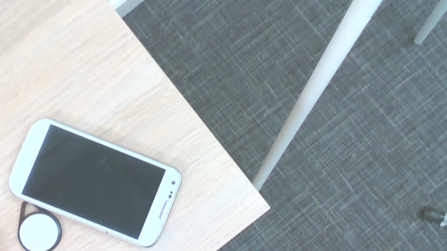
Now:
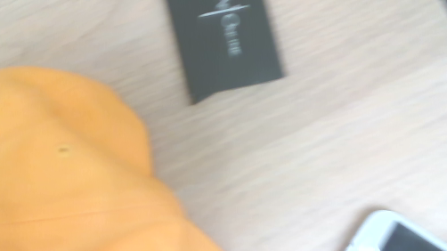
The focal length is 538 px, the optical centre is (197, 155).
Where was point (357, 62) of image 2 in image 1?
[14, 15]
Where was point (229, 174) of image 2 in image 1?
out of view
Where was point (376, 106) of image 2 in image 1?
[33, 44]
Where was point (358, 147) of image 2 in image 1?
[24, 77]
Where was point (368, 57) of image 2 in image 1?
[21, 9]
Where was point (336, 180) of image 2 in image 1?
[11, 105]
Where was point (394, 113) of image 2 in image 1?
[48, 47]
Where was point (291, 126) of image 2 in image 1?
out of view
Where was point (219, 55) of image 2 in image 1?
out of view
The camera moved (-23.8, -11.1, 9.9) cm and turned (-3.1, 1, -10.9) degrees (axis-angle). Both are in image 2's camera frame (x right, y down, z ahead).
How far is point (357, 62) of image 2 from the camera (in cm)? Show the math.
Same point in image 1: (14, 15)
Lens distortion: small
With the camera's turn undone = (14, 15) rotated by (3.1, -1, 10.9) degrees = (34, -51)
Disparity in x = 34 - 357 = -323 px
Pixels from centre = 34 - 197 = -163 px
Depth = (focal length * move right - pixels from centre * move ahead) / disparity = (538 * (-23.8) - (-163) * 9.9) / (-323) = (-12804.4 - (-1613.7)) / (-323) = -11190.7 / (-323) = 34.6 cm
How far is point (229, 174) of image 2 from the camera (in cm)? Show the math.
Same point in image 1: out of view, so can't triangulate
Depth by eye ≈ 34.7 cm
